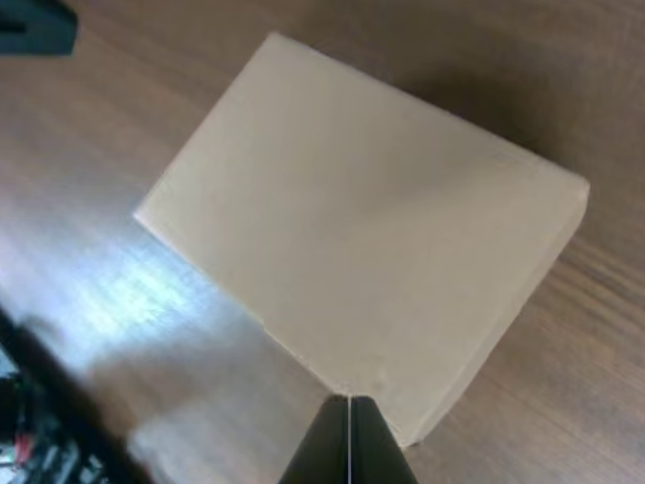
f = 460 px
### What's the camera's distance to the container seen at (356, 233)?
about 23.3 cm

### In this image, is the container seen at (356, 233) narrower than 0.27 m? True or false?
true

